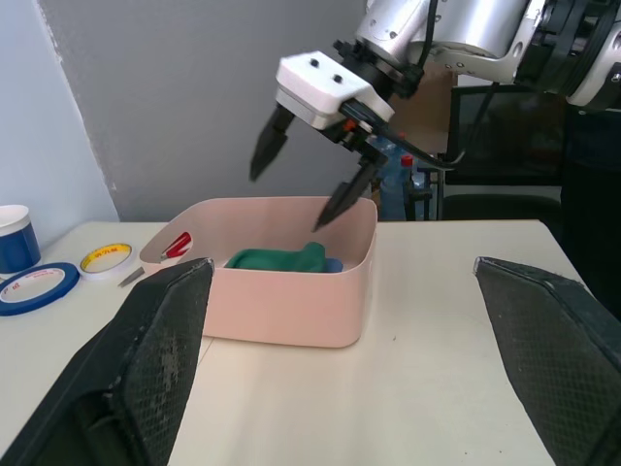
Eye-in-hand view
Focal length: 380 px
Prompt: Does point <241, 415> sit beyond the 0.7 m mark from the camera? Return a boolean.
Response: false

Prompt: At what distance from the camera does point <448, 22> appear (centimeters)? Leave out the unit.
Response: 25.0

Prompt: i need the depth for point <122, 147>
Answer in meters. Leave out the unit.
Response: 0.797

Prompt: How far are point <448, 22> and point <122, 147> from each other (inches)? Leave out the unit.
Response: 28.8

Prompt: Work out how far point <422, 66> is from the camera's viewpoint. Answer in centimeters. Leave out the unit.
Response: 27.8

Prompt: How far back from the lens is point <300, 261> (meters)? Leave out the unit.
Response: 0.427

